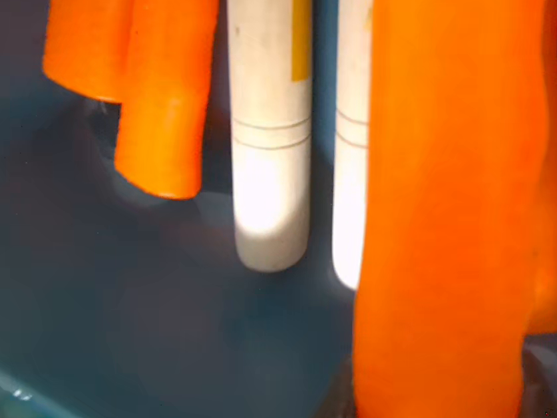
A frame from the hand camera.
Camera-to-pixel (26,302) range? In centimetres, please. Answer in a sentence. The camera is 16.7 centimetres from pixel (26,302).
Pixel (4,37): more than 33 centimetres from the lens or not? Yes or no? No.
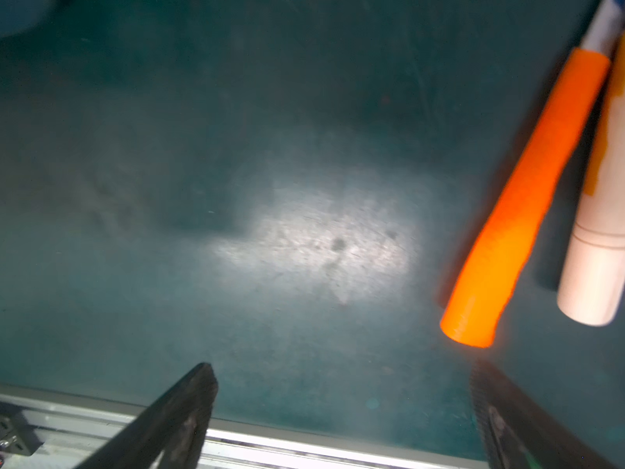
Camera-to-pixel (596,129) range? In centimetres, please. Answer in a sentence. The camera is 11.4 centimetres from pixel (596,129).
Pixel (252,100): more than 6 centimetres from the lens or not? Yes or no? Yes.
